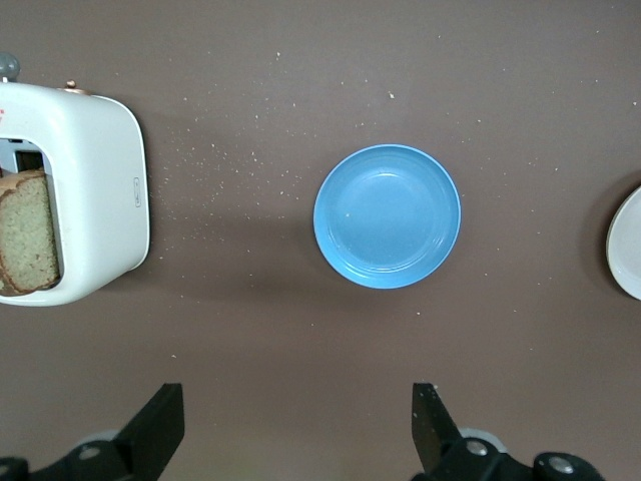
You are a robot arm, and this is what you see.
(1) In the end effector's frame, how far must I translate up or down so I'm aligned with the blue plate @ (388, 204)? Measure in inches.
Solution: For the arm to point straight at the blue plate @ (388, 204), its up/down shift in the gripper frame is 3.3 in up.
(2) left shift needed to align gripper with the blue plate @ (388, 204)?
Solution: no
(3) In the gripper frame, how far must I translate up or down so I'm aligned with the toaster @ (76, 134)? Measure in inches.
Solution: The up/down move of the end effector in its own frame that lines it up with the toaster @ (76, 134) is 5.9 in up.
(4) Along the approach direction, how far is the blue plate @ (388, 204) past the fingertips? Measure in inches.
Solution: The blue plate @ (388, 204) lies ahead of the gripper tips, along the gripper axis, by 14.9 in.
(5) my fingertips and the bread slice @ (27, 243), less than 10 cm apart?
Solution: no
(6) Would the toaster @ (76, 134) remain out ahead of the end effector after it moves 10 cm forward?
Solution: yes
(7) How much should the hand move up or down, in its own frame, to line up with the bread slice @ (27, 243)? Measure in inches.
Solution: The gripper's vertical error to the bread slice @ (27, 243), expressed in its own frame, is 1.8 in up.
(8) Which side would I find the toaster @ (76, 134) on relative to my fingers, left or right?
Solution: The toaster @ (76, 134) lies to the gripper's left.
